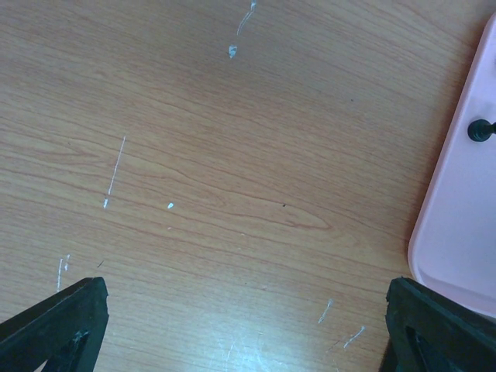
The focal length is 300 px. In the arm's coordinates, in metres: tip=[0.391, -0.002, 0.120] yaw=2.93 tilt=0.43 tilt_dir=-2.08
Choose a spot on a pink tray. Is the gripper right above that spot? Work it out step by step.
Pink tray: pixel (452, 249)
Where the gripper would land: (226, 236)
Error right in the image: about 0.163 m
Error up in the image: about -0.015 m
Image right, in the arm's axes = (cos(yaw), sin(yaw)) = (cos(2.93), sin(2.93)) = (-0.978, 0.210)
Image up, in the arm's axes = (-sin(yaw), cos(yaw)) = (-0.210, -0.978)
Move = error right * image right + error up * image up = 0.163 * (-0.978, 0.210) + (-0.015) * (-0.210, -0.978) = (-0.156, 0.049) m
Goal = tip + move = (0.391, -0.002) + (-0.156, 0.049) = (0.235, 0.047) m
Length of the move = sqrt((-0.156)^2 + 0.049^2) = 0.164 m
Lined up (within 0.02 m)? 0.164 >= 0.02, so no
